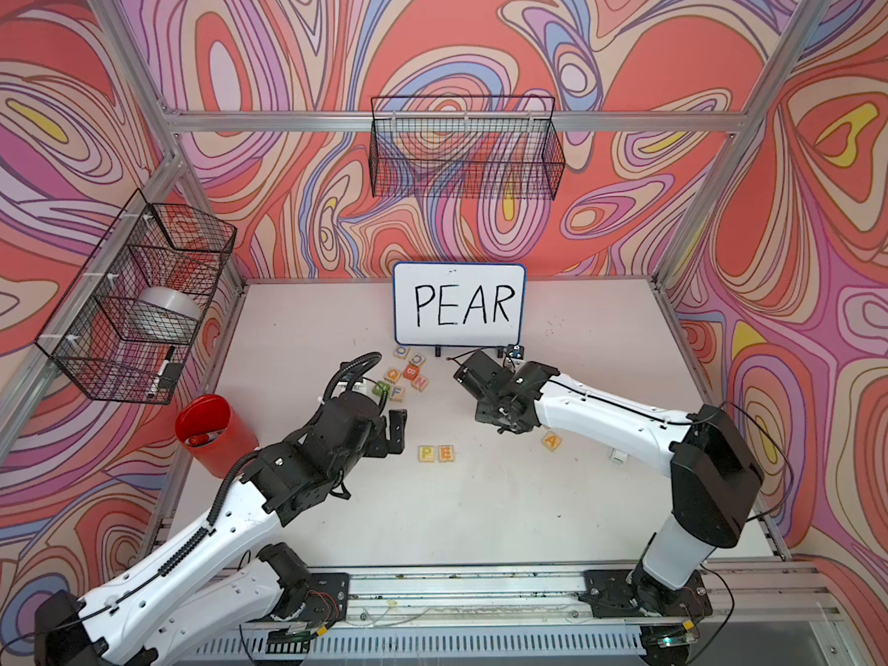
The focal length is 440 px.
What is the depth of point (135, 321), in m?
0.730
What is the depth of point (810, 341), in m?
0.772
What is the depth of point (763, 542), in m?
0.808
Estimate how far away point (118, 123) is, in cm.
79.6
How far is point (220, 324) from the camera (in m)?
1.183
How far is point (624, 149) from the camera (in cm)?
98.9
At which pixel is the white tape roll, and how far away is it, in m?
(161, 312), 0.707 m
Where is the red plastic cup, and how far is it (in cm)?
(204, 422), 81.8 cm
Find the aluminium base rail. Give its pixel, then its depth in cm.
(532, 617), 73.8 cm
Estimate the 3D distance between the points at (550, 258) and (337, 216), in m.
0.583
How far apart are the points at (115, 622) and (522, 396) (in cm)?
48.8
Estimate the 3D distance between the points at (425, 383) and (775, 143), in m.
0.851
